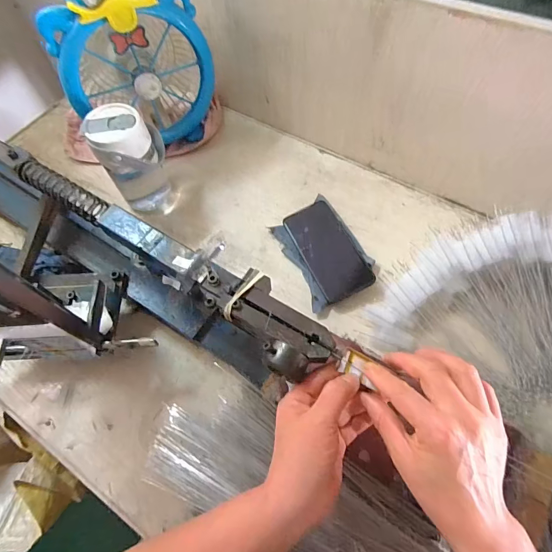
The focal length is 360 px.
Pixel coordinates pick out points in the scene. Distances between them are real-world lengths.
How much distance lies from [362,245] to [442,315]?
0.153 m

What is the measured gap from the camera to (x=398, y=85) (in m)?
0.494

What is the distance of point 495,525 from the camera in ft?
0.820

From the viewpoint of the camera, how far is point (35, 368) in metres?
0.494

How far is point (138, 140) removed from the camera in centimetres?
48.8

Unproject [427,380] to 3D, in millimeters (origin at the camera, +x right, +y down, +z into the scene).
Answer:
(118, 81, 288)

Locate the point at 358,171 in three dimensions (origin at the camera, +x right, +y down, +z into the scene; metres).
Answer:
(0.147, -0.187, 0.635)

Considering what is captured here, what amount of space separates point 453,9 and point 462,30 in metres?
0.025

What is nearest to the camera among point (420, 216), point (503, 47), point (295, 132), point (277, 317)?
point (277, 317)

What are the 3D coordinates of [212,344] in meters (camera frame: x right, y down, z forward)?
(-0.080, 0.086, 0.461)

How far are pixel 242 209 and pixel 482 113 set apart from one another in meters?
0.364

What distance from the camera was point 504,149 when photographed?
484 millimetres

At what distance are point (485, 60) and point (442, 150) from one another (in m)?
0.145

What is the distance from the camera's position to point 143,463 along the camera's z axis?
441mm

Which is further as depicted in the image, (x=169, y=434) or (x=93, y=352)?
(x=169, y=434)

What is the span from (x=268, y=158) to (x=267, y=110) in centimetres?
10.5

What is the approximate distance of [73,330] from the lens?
370 millimetres

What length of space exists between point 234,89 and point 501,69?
43.9cm

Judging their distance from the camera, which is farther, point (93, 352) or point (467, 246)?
point (467, 246)

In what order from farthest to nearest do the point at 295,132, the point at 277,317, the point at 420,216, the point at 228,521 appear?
the point at 295,132 → the point at 420,216 → the point at 277,317 → the point at 228,521

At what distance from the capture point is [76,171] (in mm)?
639

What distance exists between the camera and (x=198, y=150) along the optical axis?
2.164 feet

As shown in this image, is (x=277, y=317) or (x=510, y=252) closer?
(x=277, y=317)
